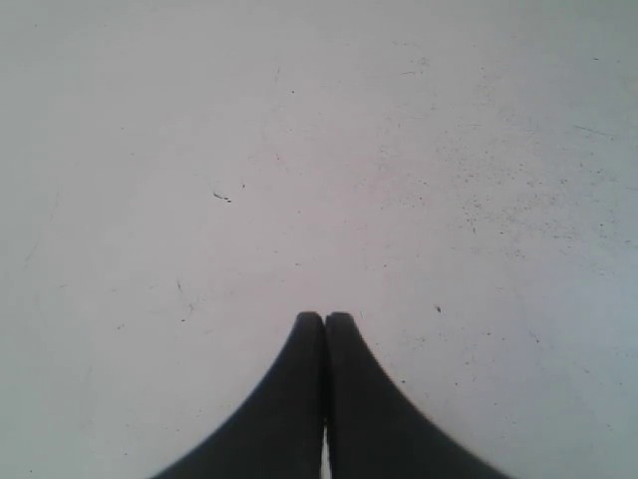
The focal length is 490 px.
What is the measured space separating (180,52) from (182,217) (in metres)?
0.188

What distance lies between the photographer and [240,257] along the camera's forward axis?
26.5cm

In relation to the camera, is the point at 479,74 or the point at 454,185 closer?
the point at 454,185

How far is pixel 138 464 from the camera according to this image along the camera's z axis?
20.2 centimetres

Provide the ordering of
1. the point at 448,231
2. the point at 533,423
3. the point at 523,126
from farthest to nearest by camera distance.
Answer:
the point at 523,126 > the point at 448,231 > the point at 533,423

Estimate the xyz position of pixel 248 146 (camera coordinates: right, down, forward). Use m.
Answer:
(-0.046, -0.048, 0.329)

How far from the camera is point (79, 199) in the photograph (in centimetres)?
29.4

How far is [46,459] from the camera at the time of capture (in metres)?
0.203

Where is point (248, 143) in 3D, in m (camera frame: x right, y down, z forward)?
(-0.046, -0.050, 0.331)

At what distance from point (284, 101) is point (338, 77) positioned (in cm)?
5.2

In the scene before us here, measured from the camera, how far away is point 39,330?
238 millimetres

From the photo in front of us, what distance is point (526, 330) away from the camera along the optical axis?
0.238 meters

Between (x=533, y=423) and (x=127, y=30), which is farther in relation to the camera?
(x=127, y=30)

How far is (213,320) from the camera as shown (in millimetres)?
241

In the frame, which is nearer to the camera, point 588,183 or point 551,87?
point 588,183

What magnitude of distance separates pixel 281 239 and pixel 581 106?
0.243 metres

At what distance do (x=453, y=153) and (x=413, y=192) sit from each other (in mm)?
46

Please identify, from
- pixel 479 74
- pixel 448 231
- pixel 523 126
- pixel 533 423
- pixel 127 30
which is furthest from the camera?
pixel 127 30

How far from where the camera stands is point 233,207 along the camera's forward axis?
290 millimetres

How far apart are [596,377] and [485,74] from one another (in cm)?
24.6

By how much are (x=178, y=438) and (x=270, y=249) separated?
102 millimetres

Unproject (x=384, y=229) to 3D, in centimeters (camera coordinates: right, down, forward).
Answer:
(3.8, 0.7, 27.9)

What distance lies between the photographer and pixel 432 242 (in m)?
0.273
